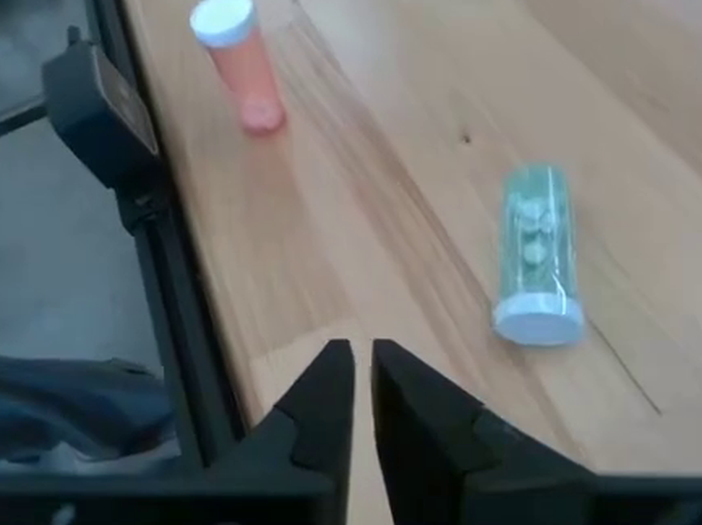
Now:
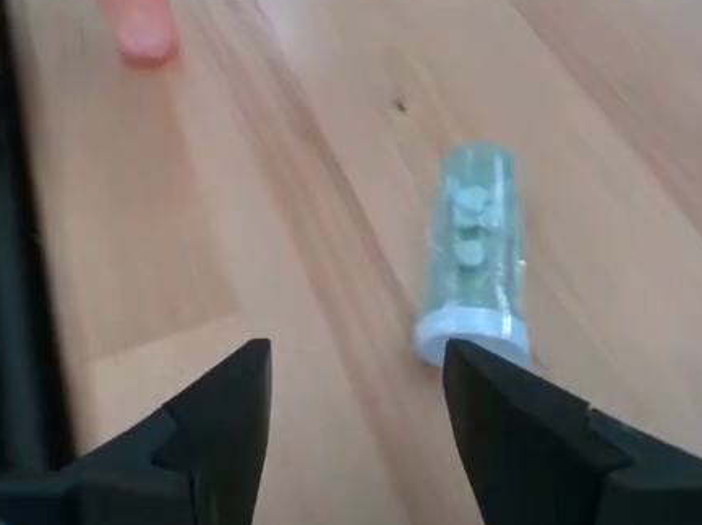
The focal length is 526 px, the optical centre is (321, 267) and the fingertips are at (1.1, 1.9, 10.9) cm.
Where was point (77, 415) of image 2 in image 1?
[245, 402]
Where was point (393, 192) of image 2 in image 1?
[466, 209]
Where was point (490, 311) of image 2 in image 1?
[549, 295]
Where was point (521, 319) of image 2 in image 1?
[575, 299]
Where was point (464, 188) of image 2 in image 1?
[524, 201]
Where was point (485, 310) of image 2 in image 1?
[545, 294]
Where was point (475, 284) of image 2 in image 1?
[537, 276]
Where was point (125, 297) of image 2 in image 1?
[269, 311]
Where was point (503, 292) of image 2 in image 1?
[559, 279]
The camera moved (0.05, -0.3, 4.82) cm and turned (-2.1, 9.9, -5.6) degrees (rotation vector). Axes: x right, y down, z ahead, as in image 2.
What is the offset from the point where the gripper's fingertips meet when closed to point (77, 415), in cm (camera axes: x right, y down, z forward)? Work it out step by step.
Same point in image 1: (245, 402)
Lens distortion: small
With the camera's turn undone = (245, 402) rotated by (2.1, -9.9, 5.6) degrees = (137, 374)
Disparity in x = 137 - 77 = 60 px
Pixels from centre = 137 - 321 = -184 px
Depth = (focal length · move right - pixels from centre · move ahead) / disparity = (526 · 0.05 - (-184) · 4.82) / 60 = (26.3 - (-886.88)) / 60 = 913.18 / 60 = 15.2 cm
Right of the camera = (x - centre x) · depth / focal length = (77 - 321) · 15.2 / 526 = -7.1 cm
Down from the camera = (y - centre y) · depth / focal length = (415 - 267) · 15.2 / 526 = 4.3 cm
Offset = (right, down, depth) - fingertips = (-7.1, 4.3, 15.2) - (1.1, 1.9, 10.9) = (-8.2, 2.4, 4.3) cm
Would closing now pinch that exact spot? no
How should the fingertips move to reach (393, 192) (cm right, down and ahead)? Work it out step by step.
Same point in image 1: (466, 209)
Lens distortion: small
With the camera's turn undone = (466, 209) rotated by (2.1, -9.9, 5.6) degrees = (378, 201)
Disparity in x = 378 - 393 = -15 px
Pixels from centre = 378 - 321 = 57 px
Depth = (focal length · move right - pixels from centre · move ahead) / disparity = (526 · 0.05 - 57 · 4.82) / (-15) = (26.3 - 274.74) / (-15) = -248.44 / (-15) = 16.6 cm
Right of the camera = (x - centre x) · depth / focal length = (393 - 321) · 16.6 / 526 = 2.3 cm
Down from the camera = (y - centre y) · depth / focal length = (192 - 267) · 16.6 / 526 = -2.4 cm
Offset = (right, down, depth) - fingertips = (2.3, -2.4, 16.6) - (1.1, 1.9, 10.9) = (1.2, -4.3, 5.7) cm
Would closing now pinch that exact spot? no
